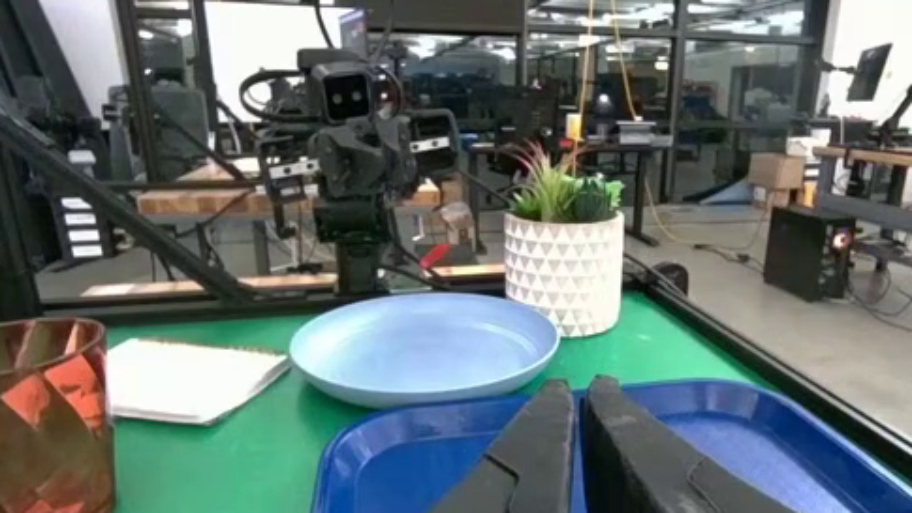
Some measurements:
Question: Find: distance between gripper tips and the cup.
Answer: about 34.3cm

